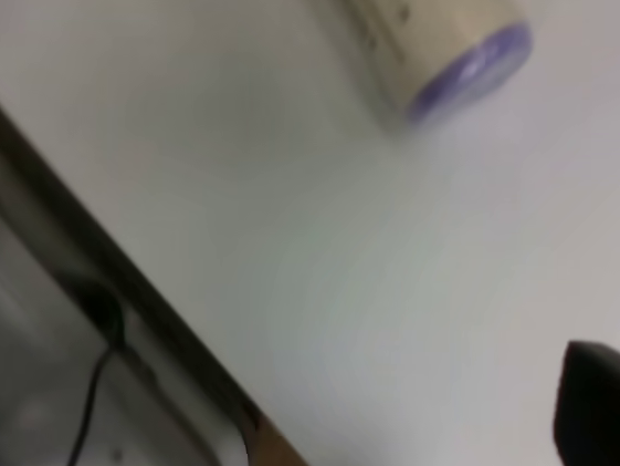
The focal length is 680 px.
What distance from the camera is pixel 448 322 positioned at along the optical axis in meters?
0.327

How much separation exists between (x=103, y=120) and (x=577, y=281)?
0.245 meters

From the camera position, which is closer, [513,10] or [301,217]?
[513,10]

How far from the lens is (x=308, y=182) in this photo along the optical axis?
1.103 feet

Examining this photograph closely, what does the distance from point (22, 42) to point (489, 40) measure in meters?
0.227

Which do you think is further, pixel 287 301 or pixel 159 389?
pixel 159 389

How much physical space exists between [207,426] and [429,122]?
0.329 m

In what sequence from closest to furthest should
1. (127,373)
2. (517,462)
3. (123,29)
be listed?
(517,462) < (123,29) < (127,373)

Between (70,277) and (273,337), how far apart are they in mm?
260

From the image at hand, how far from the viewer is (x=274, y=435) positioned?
1.124ft

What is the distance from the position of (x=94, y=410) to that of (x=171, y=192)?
0.226m

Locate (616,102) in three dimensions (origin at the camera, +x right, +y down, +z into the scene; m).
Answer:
(0.150, -0.064, 0.336)

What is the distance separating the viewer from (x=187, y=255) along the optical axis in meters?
0.333

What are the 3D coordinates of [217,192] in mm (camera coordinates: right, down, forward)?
(-46, -20, 336)

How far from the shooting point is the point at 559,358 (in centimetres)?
32.3

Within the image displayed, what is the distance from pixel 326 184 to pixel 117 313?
27.8 centimetres

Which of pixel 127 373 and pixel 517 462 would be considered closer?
pixel 517 462

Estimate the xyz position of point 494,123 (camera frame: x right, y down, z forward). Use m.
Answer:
(0.091, -0.054, 0.337)

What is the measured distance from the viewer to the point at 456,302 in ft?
1.074

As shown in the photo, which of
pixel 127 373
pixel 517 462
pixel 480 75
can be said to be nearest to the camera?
pixel 480 75

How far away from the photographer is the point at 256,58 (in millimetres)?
343

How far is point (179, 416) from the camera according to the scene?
1.700 ft

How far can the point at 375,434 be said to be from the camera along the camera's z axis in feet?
1.052
